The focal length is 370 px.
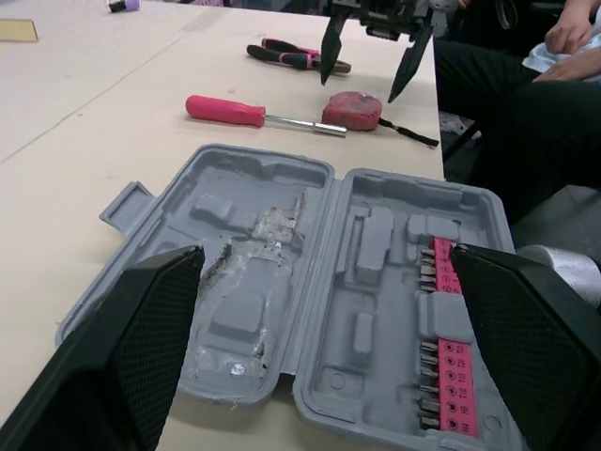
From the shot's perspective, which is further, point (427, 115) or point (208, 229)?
point (427, 115)

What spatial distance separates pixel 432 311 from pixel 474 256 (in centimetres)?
12.9

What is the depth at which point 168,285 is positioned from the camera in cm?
7.6

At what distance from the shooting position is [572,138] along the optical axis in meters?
0.635

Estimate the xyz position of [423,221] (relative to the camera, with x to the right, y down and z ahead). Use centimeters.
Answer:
(8.9, -0.4, 26.2)

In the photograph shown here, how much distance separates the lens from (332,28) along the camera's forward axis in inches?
14.82

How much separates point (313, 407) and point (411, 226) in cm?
14.2

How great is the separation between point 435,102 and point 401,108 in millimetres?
50

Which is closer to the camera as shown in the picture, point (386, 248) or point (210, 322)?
point (210, 322)

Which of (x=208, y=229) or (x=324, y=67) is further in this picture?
(x=324, y=67)

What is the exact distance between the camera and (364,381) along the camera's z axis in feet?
0.621

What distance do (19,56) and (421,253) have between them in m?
0.595

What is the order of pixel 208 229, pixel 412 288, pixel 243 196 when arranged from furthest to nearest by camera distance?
pixel 243 196 > pixel 208 229 > pixel 412 288

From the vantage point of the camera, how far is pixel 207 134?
37.8 cm

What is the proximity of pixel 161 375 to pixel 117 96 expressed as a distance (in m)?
0.446

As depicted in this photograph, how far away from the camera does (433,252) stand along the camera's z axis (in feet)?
0.800

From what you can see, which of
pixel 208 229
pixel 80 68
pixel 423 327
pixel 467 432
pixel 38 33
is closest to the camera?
pixel 467 432

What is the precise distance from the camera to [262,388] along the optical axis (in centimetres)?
17.4

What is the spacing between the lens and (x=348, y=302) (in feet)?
0.725

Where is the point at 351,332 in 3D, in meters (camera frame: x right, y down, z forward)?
(0.029, 0.060, 0.207)

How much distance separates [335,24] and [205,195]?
0.236 meters

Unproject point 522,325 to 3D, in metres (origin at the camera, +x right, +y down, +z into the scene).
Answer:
(0.043, 0.019, 0.070)

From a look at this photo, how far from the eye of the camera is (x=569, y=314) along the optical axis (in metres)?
0.062
